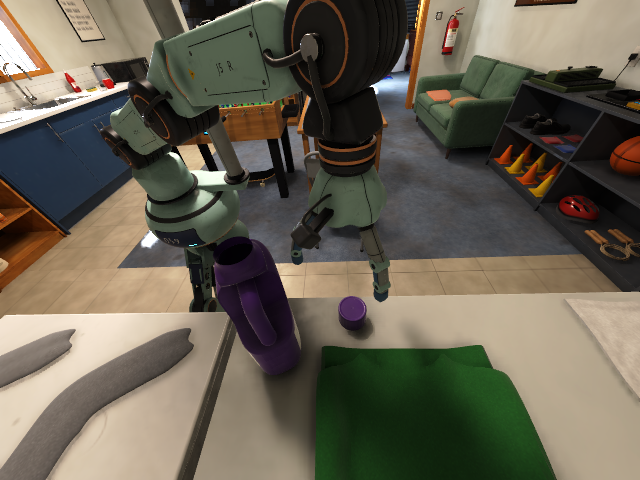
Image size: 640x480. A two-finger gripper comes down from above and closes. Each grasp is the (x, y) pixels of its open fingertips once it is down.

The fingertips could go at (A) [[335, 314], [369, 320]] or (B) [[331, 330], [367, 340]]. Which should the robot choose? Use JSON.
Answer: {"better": "A", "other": "slips"}

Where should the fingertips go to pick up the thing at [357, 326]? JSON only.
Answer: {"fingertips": [[334, 314], [370, 317]]}

